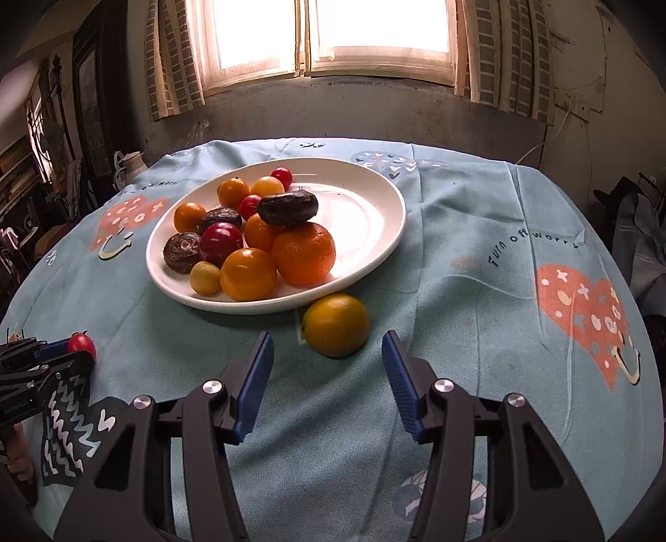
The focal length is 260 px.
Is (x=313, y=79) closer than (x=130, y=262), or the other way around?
(x=130, y=262)

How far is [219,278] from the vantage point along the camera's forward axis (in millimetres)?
175

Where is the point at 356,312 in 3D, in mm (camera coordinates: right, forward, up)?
(15, 147, -23)

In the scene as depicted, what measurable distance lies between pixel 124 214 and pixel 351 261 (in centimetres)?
36.9

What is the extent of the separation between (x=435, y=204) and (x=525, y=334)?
16.2cm

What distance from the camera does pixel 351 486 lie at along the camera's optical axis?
0.308ft

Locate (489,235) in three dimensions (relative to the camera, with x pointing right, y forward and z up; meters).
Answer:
(0.155, 0.212, 0.036)

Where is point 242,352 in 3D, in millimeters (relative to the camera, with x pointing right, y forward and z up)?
(-59, 160, -53)

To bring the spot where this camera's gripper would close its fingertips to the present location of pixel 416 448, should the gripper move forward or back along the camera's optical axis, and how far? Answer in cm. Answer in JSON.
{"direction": "back", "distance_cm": 2.6}

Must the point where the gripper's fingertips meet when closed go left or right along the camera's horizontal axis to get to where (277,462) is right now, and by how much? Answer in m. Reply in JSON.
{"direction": "left", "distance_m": 0.029}

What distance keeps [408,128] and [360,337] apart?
3.000 feet

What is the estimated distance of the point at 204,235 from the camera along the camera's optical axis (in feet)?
0.64

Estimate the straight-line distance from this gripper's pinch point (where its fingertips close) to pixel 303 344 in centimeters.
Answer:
4.0

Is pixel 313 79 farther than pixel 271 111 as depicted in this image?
No

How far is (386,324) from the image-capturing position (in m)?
0.16

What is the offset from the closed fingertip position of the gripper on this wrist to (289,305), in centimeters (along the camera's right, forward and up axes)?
(-2.6, 2.1, 1.7)

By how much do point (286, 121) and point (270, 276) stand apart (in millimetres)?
975

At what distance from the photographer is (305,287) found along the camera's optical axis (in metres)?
0.19

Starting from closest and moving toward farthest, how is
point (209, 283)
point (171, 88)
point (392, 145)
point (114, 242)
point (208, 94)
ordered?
1. point (209, 283)
2. point (114, 242)
3. point (392, 145)
4. point (171, 88)
5. point (208, 94)

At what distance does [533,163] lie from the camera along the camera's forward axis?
2.174ft

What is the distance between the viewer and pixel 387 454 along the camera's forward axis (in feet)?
0.34

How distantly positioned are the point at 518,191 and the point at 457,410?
363mm

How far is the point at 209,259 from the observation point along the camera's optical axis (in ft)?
0.63

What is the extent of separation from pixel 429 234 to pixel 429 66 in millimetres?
820

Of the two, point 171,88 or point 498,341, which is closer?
point 498,341

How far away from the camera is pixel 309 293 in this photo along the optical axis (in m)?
0.15

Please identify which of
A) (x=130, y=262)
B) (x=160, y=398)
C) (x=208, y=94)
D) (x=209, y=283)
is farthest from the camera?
(x=208, y=94)
